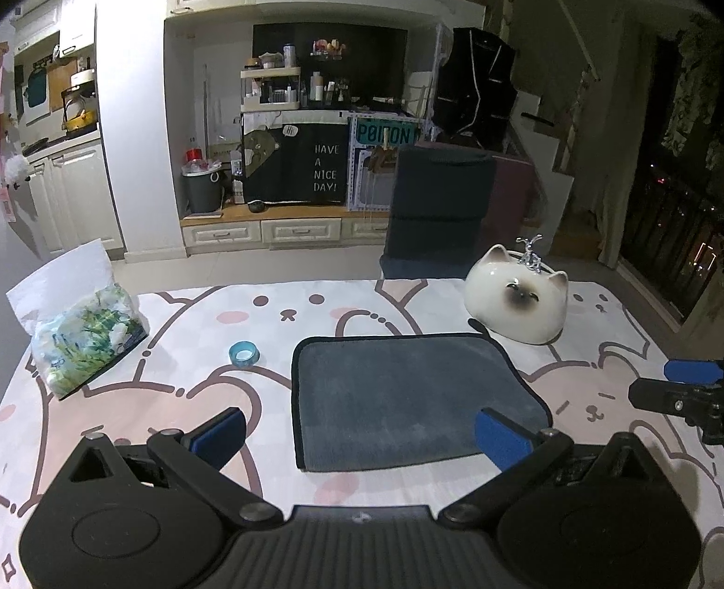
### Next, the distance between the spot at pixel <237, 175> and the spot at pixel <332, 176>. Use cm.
Looks like 60.1 centimeters.

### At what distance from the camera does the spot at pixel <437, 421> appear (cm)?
Roughly 36.1 centimeters.

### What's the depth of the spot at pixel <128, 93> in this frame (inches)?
Roughly 53.0 inches.

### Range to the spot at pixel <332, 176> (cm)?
Close to 199.6 centimeters.

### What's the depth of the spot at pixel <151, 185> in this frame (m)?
1.709 meters, roughly.

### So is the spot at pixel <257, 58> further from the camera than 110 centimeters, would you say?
yep

